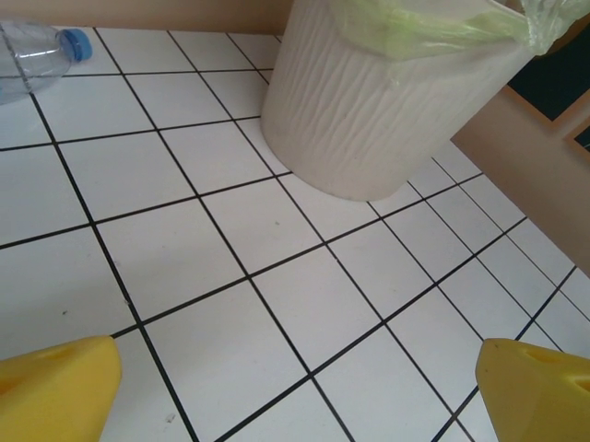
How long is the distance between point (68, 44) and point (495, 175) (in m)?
0.687

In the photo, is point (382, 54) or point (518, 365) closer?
point (518, 365)

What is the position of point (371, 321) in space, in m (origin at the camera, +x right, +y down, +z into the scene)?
(0.076, 0.096, 0.353)

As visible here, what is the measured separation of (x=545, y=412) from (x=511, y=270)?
485 millimetres

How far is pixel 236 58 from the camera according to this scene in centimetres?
55.1

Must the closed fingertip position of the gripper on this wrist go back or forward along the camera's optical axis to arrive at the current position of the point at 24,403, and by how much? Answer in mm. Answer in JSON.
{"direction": "back", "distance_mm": 31}

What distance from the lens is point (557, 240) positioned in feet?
2.058

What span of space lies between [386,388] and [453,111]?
10.37 inches

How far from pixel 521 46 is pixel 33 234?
41.6cm

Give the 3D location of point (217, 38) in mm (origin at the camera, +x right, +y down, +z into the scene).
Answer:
(-119, -290, 567)

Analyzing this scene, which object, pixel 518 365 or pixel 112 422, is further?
pixel 112 422

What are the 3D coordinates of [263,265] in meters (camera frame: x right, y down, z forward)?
(-0.028, 0.040, 0.347)

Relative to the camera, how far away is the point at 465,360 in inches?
14.48

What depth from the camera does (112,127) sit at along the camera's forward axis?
380 millimetres

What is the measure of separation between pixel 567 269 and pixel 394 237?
12.35 inches

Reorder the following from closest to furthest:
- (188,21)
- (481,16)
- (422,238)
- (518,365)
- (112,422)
(518,365) < (112,422) < (481,16) < (422,238) < (188,21)

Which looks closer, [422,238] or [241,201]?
[241,201]

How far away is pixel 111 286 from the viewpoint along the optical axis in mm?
282

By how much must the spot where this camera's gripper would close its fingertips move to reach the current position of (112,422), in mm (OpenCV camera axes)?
(-118, 94, 138)

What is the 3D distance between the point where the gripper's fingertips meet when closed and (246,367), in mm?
210

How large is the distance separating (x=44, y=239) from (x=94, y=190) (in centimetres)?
6.3

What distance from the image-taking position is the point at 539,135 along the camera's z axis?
0.607 metres

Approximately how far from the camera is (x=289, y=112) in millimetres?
397

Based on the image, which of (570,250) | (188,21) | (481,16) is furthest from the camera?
(570,250)

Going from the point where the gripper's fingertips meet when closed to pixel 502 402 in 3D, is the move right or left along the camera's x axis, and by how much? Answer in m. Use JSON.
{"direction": "right", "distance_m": 0.047}

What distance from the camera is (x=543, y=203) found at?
62.8cm

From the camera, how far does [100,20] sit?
47.6 centimetres
